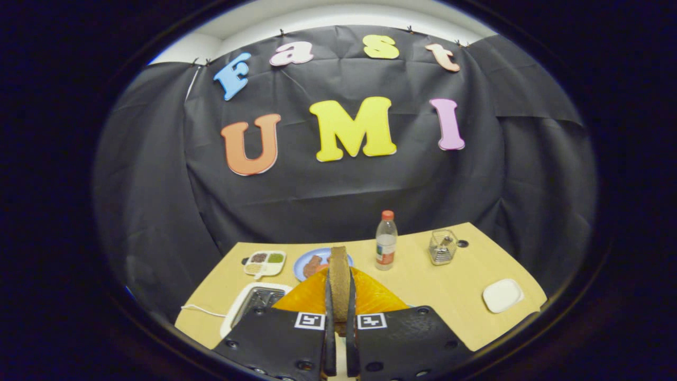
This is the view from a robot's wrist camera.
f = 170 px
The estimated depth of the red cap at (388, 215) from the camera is 17.8 inches.
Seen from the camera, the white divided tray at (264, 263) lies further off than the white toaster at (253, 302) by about 12.7 inches.
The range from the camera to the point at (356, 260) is 22.7 inches.
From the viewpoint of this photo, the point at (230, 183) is 28.6 inches away.
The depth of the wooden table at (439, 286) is 14.5 inches.
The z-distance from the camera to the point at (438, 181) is 29.7 inches.
